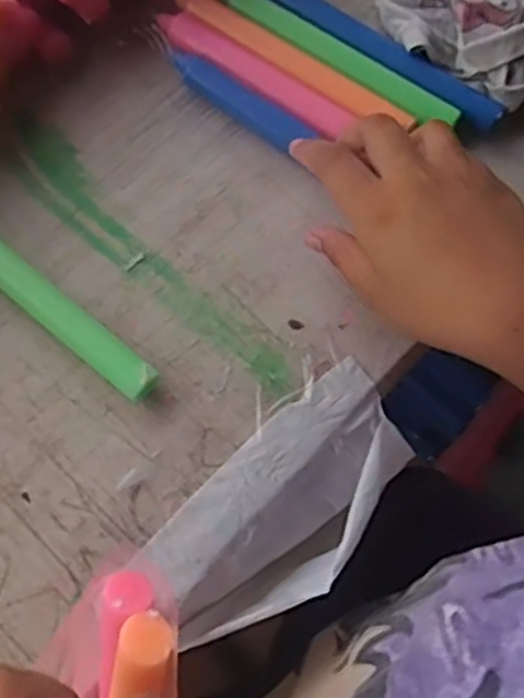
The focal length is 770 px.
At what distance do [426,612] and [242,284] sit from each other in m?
0.183

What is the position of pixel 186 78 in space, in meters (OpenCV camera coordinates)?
(-0.044, -0.158, 0.439)

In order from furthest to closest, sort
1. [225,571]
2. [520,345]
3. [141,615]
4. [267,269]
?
[267,269] → [225,571] → [520,345] → [141,615]

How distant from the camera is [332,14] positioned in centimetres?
45.2

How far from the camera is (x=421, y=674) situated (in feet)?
0.952

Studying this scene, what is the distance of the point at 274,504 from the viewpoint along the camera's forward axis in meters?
0.383

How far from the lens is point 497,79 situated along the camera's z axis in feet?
1.428

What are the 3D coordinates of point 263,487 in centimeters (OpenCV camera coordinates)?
(0.0, 6.7, 38.2)

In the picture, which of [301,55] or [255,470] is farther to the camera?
[301,55]

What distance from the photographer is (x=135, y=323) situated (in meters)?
0.401

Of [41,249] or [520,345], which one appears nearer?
[520,345]

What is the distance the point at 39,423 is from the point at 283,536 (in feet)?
0.439

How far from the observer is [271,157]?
432 mm

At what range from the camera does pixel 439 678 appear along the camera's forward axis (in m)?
0.281

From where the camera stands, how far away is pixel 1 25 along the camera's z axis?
1.345 ft

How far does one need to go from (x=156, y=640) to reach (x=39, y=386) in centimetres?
15.7

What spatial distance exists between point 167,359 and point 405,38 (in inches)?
9.19

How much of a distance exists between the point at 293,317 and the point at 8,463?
0.532 feet

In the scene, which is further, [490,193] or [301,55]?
[301,55]

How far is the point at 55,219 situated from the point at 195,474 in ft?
0.527

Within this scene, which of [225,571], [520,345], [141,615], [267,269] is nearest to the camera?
[141,615]

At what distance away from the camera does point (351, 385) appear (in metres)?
0.401

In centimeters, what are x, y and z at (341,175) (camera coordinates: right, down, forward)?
(3.8, -8.3, 36.5)
